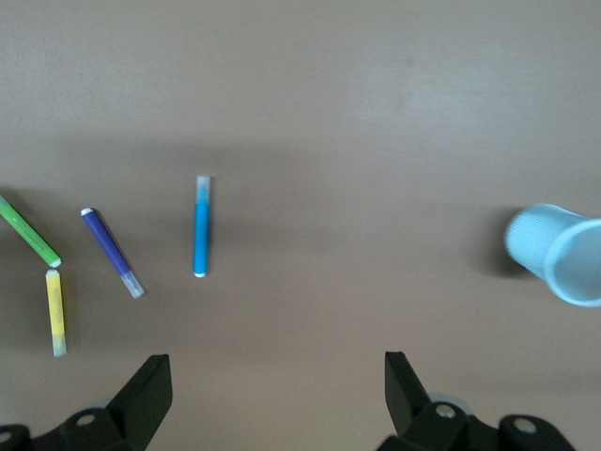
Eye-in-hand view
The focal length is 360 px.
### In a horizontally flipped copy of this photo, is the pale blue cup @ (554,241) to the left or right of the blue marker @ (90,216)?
left

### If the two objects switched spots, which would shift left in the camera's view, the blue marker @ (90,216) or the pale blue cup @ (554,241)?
the pale blue cup

